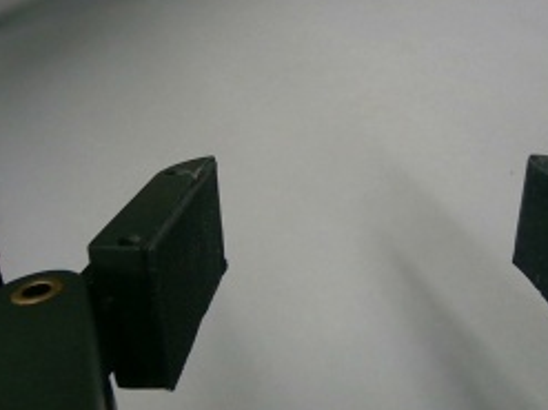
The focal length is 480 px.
Question: Find which of the point at (156, 158) and the point at (169, 198) lies farther from the camera.
Answer: The point at (156, 158), it's more distant.

Question: Between the point at (453, 38) and the point at (200, 27), which is nearer the lens?
Answer: the point at (453, 38)

Question: Please report the distance between the lens and the point at (478, 322).
Answer: Roughly 147 mm.

Question: Identify whichever of the point at (265, 287) and the point at (89, 65) lies farther from the camera.
Answer: The point at (89, 65) is further.

Question: Determine the distance from the point at (265, 287) to the point at (453, 38).
Answer: That's roughly 138 mm.

Question: dist the point at (200, 27) to the point at (169, 198)?
Answer: Roughly 209 mm.

